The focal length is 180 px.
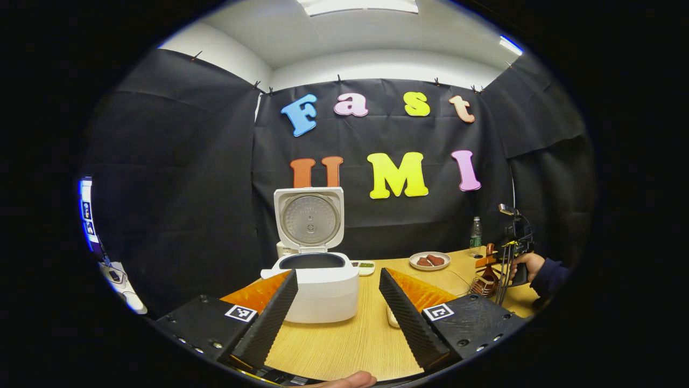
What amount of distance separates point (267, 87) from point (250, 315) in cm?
168.0

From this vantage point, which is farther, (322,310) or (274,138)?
(274,138)

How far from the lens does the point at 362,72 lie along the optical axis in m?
0.989

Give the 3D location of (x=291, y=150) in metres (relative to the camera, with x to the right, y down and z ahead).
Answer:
(-0.310, -0.318, 0.954)

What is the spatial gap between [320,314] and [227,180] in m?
0.836

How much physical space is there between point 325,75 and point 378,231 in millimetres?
1353

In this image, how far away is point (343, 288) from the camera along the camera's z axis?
11.49 inches

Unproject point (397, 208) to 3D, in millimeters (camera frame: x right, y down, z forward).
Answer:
(288, 67, 888)

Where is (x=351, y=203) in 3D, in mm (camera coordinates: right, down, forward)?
(39, 34, 911)

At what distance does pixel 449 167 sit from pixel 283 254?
0.985 m

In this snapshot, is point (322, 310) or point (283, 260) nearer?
point (322, 310)

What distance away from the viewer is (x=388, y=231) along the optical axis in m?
0.886

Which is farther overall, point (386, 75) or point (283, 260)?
point (386, 75)

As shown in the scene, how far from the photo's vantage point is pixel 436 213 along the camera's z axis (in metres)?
0.856

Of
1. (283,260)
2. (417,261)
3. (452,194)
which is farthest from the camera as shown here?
(452,194)

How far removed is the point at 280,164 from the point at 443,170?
95.1 centimetres

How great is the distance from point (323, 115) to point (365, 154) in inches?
15.36

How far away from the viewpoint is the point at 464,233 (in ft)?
2.704

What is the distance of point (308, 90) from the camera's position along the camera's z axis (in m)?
0.956

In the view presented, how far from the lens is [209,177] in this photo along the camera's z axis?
0.660 metres

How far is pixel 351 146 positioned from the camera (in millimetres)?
922

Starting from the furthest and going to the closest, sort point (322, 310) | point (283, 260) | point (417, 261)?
point (417, 261) > point (283, 260) > point (322, 310)

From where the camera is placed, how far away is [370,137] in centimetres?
91.1
